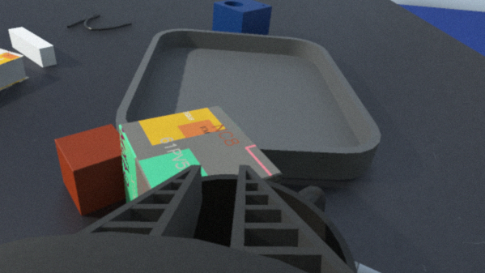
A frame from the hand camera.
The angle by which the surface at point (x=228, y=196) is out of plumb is 0°.
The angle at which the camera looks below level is 35°.
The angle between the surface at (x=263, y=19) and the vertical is 0°.
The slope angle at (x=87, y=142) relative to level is 0°.
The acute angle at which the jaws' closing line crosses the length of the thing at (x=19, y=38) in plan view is 39°.
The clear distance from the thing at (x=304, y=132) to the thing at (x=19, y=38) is 105 mm.
